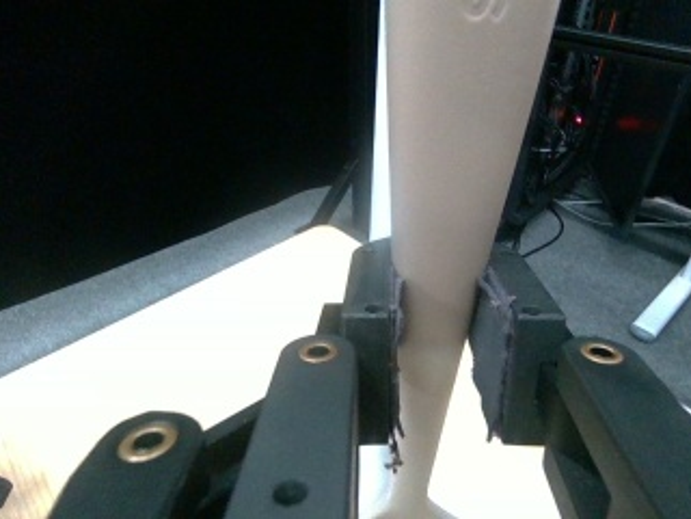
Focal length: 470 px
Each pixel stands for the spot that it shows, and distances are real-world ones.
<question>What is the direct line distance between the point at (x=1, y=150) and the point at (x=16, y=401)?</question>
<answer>About 886 mm</answer>
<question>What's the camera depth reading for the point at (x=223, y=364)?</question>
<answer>About 483 mm</answer>
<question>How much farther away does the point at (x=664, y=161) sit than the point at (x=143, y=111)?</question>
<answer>About 399 mm</answer>
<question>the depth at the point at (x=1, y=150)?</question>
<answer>About 1112 mm</answer>
